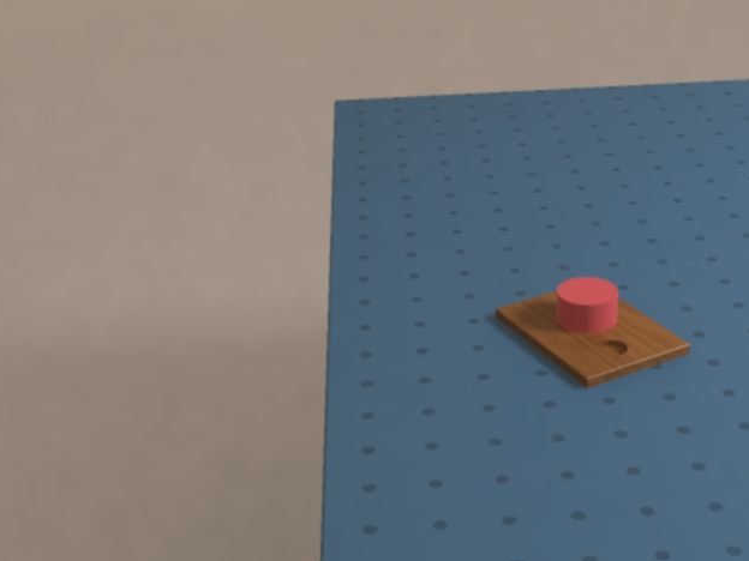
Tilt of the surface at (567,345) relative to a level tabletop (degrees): 0°
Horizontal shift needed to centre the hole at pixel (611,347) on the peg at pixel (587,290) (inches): 2.0 in
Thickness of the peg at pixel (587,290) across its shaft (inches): 1.9 in
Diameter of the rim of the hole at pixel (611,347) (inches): 1.0 in
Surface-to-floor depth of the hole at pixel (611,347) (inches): 0.2 in
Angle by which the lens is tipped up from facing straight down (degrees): 63°
